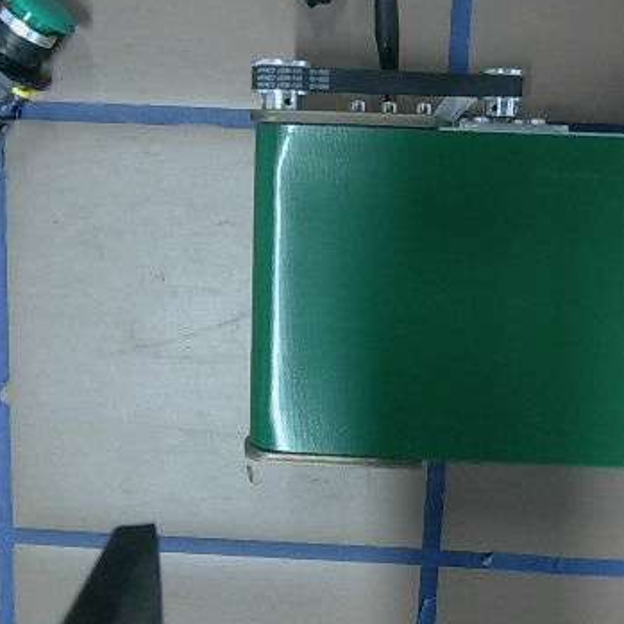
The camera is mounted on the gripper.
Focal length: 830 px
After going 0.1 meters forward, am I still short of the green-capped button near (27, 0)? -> Yes.
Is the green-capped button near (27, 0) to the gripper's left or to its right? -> Left.
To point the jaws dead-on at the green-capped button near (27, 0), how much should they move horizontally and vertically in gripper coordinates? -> Left by 0.163 meters, up by 0.144 meters.
